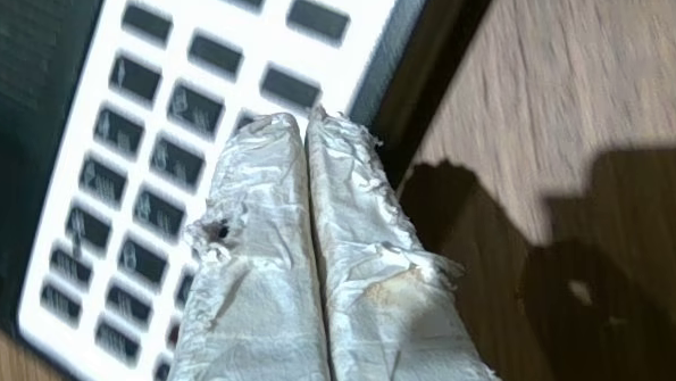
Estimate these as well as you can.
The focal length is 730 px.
Q1. is pixel (332, 228) behind pixel (138, 256) depth-wise
A1. no

Q2. is pixel (269, 47) behind pixel (55, 295) depth-wise
A2. no

Q3. Along the viewing direction, how far away is pixel (665, 364)?
A3. Maybe 18.3 cm.

Q4. Checking: how far is pixel (459, 30) from pixel (186, 81)?
A4. Straight line: 7.3 cm.

Q5. Where along the depth axis is pixel (459, 30), counting from the camera?
A5. Roughly 19.5 cm from the viewpoint.

Q6. Find the distance between pixel (186, 81) and the camera.
A6. The depth is 17.4 cm.

Q7. How much is the distance from pixel (138, 256) to pixel (665, 364)?
A7. Around 13.1 cm.

